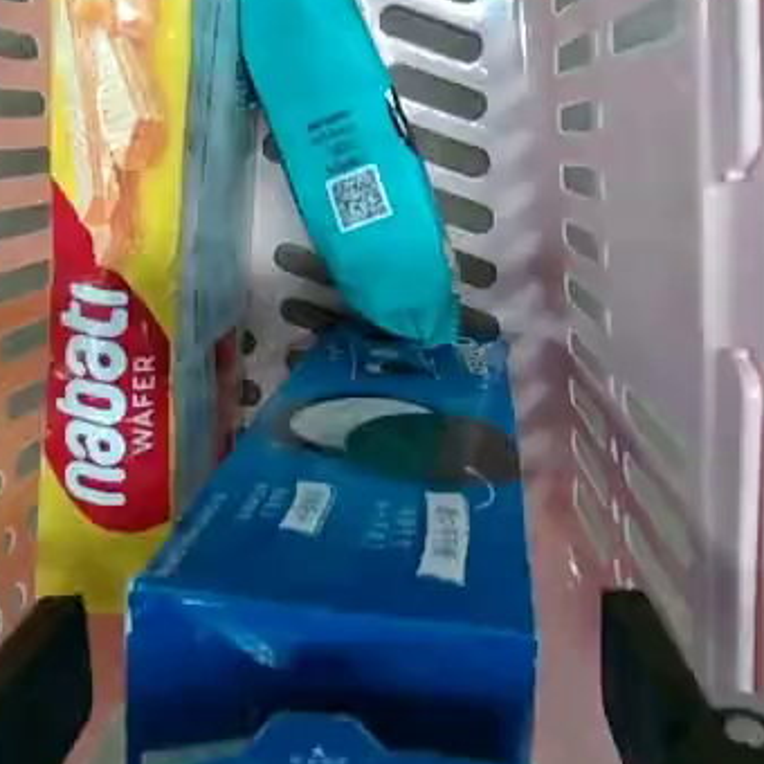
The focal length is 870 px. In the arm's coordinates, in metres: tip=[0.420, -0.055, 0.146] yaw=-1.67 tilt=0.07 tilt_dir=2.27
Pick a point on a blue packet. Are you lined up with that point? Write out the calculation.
Blue packet: pixel (340, 580)
Where the gripper would land: (353, 598)
Offset right in the image ~ 0.001 m
Offset up in the image ~ 0.017 m
Image right, in the arm's axes = (cos(yaw), sin(yaw)) = (cos(-1.67), sin(-1.67)) = (-0.099, -0.995)
Image up, in the arm's axes = (-sin(yaw), cos(yaw)) = (0.995, -0.099)
Move = offset right * image right + offset up * image up = 0.001 * (-0.099, -0.995) + 0.017 * (0.995, -0.099) = (0.017, -0.003) m
Goal = tip + move = (0.420, -0.055) + (0.017, -0.003) = (0.437, -0.058) m
Distance to move = sqrt(0.017**2 + (-0.003)**2) = 0.017 m
Lined up (within 0.02 m)? 0.017 < 0.02, so yes
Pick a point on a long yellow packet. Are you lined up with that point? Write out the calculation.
Long yellow packet: pixel (120, 158)
Where the gripper would land: (353, 598)
Offset right in the image ~ -0.054 m
Offset up in the image ~ 0.078 m
Image right, in the arm's axes = (cos(yaw), sin(yaw)) = (cos(-1.67), sin(-1.67)) = (-0.099, -0.995)
Image up, in the arm's axes = (-sin(yaw), cos(yaw)) = (0.995, -0.099)
Move = offset right * image right + offset up * image up = -0.054 * (-0.099, -0.995) + 0.078 * (0.995, -0.099) = (0.083, 0.046) m
Goal = tip + move = (0.420, -0.055) + (0.083, 0.046) = (0.503, -0.009) m
Distance to move = sqrt(0.083**2 + 0.046**2) = 0.095 m
Lined up (within 0.02 m)? 0.095 >= 0.02, so no
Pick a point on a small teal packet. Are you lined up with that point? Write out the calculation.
Small teal packet: pixel (340, 176)
Where the gripper would land: (353, 598)
Offset right in the image ~ -0.012 m
Offset up in the image ~ 0.072 m
Image right, in the arm's axes = (cos(yaw), sin(yaw)) = (cos(-1.67), sin(-1.67)) = (-0.099, -0.995)
Image up, in the arm's axes = (-sin(yaw), cos(yaw)) = (0.995, -0.099)
Move = offset right * image right + offset up * image up = -0.012 * (-0.099, -0.995) + 0.072 * (0.995, -0.099) = (0.073, 0.005) m
Goal = tip + move = (0.420, -0.055) + (0.073, 0.005) = (0.493, -0.050) m
Distance to move = sqrt(0.073**2 + 0.005**2) = 0.073 m
Lined up (within 0.02 m)? 0.073 >= 0.02, so no
